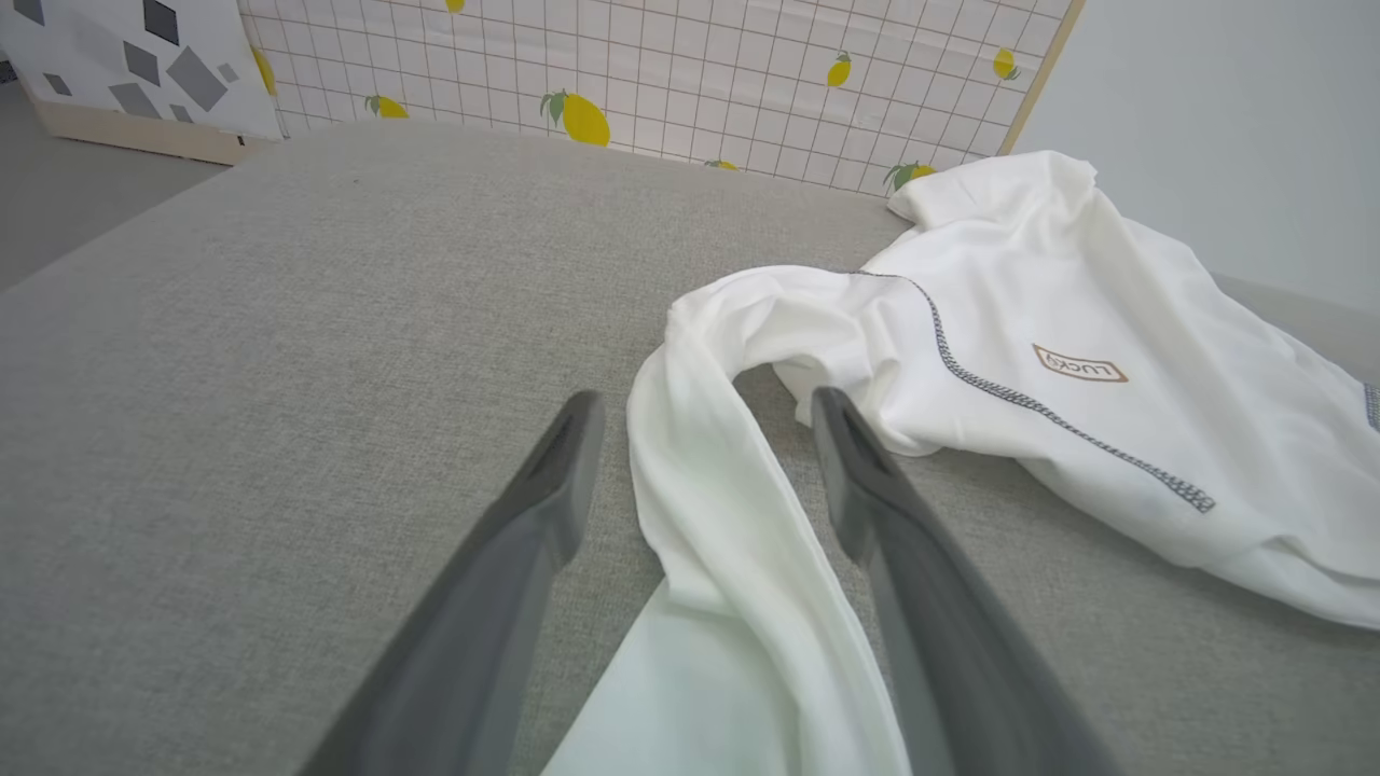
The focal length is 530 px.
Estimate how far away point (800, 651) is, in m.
0.133
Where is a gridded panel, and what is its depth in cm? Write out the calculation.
Pixel: (670, 65)
Edges: (277, 98), (1037, 98)
Apparent size = 1037 - 277 = 760 px
Actual size ≈ 123.0 cm
Distance from the camera = focal length · actual size / apparent size = 530 · 123.0 / 760 = 85.8 cm
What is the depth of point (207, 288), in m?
0.218
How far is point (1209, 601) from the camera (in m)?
0.173
